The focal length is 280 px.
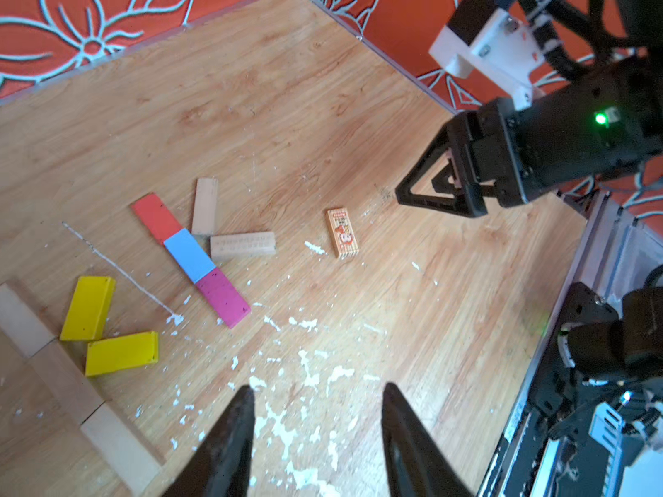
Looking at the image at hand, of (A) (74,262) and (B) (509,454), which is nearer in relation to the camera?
(A) (74,262)

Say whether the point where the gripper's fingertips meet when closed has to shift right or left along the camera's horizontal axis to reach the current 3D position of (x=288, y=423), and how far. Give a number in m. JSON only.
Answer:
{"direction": "left", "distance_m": 0.039}

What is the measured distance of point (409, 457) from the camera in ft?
0.225

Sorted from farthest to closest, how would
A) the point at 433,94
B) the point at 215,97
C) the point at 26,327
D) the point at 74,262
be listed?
the point at 433,94 → the point at 215,97 → the point at 74,262 → the point at 26,327

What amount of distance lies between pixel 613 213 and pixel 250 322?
0.645 m

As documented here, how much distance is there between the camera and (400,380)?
327mm

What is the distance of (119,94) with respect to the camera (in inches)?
14.91

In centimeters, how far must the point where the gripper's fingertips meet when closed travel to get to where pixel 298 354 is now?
22.5

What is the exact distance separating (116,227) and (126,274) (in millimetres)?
59

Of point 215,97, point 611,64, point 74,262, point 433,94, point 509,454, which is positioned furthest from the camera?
point 433,94

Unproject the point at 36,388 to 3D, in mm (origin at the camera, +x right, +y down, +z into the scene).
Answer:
(-274, 121, 249)

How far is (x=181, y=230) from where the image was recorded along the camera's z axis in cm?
31.7

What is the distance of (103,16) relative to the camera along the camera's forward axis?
0.378 m

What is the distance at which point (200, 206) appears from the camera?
332 millimetres

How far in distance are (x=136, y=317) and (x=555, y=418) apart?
488mm

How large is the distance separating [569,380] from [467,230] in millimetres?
211

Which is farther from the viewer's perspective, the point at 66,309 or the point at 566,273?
the point at 566,273

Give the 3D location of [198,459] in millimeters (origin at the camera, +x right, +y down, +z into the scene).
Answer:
(-31, 46, 64)

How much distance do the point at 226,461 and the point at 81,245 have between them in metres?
0.348

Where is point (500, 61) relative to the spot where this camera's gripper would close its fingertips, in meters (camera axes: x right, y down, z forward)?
(0.118, -0.165, 0.093)

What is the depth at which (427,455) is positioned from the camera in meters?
0.068

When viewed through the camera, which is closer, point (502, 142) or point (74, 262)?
point (502, 142)

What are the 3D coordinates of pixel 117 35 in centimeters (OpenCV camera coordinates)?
(-33.1, -30.8, 40.5)

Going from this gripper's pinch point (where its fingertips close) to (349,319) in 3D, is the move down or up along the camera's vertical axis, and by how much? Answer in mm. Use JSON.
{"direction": "down", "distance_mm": 31}

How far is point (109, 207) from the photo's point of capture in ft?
1.053

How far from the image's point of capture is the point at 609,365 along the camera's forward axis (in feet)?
1.074

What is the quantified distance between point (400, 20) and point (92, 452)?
0.794 meters
